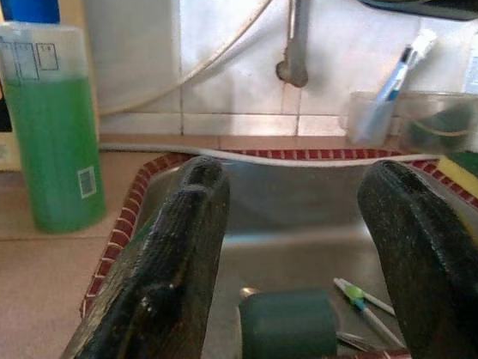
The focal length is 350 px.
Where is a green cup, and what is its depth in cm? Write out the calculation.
Location: (289, 325)
Edge pixels: (241, 327), (337, 322)
Apparent size = √((337 − 241)² + (327 − 322)²) = 96 px
Actual size ≈ 9.5 cm
Distance from the camera = focal length × actual size ÷ apparent size = 350 × 9.5 ÷ 96 = 34.6 cm
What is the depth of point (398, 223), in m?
0.082
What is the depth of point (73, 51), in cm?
27.0
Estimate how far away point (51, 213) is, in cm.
29.7
